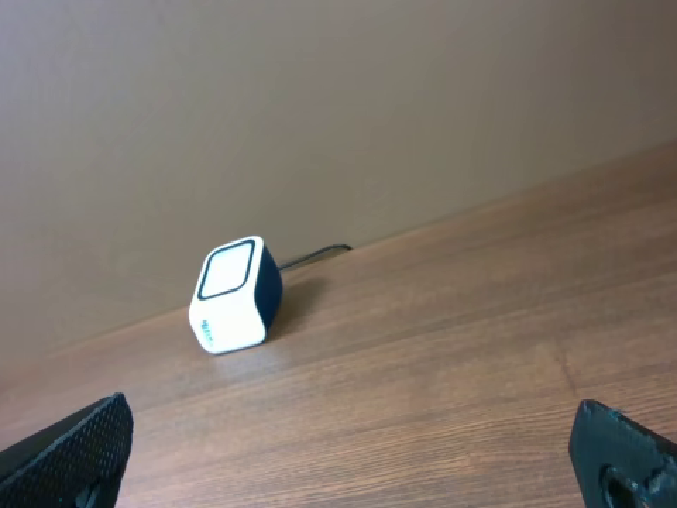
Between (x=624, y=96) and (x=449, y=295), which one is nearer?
(x=449, y=295)

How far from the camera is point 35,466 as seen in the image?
0.068m

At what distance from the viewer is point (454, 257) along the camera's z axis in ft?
1.679

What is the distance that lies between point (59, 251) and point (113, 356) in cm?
17.9

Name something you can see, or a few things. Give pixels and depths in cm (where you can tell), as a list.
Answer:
- thin cable [315, 254]
- scanner [236, 295]: 51.4 cm

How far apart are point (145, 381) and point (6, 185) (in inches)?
13.96

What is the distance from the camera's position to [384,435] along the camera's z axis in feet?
1.090

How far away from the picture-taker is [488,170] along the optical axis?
1.897 feet

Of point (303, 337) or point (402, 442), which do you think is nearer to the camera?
point (402, 442)

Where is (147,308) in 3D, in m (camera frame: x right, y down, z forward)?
(-0.302, 0.086, 0.733)

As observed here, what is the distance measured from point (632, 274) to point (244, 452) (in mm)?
353

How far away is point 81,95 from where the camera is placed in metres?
0.581

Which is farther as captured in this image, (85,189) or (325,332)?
(85,189)

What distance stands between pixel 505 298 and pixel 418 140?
0.809 ft

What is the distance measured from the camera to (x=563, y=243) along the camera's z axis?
0.449 m

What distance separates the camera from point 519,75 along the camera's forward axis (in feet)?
1.712

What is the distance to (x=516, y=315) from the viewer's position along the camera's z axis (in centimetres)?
38.6

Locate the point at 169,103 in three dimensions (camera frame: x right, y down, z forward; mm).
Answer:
(-210, -188, 575)
